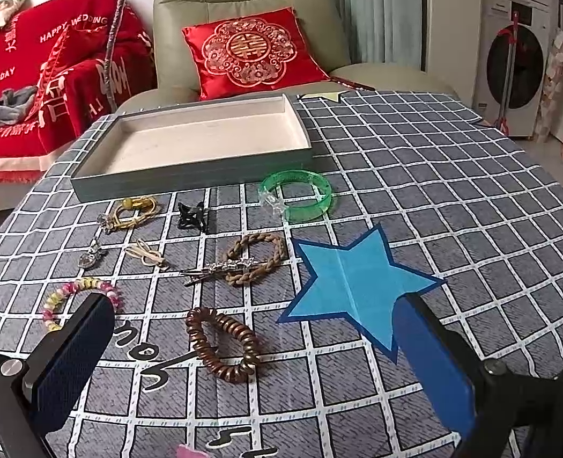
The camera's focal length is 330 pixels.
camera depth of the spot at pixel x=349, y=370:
7.9 inches
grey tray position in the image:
x=191, y=175
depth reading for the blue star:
9.8 inches
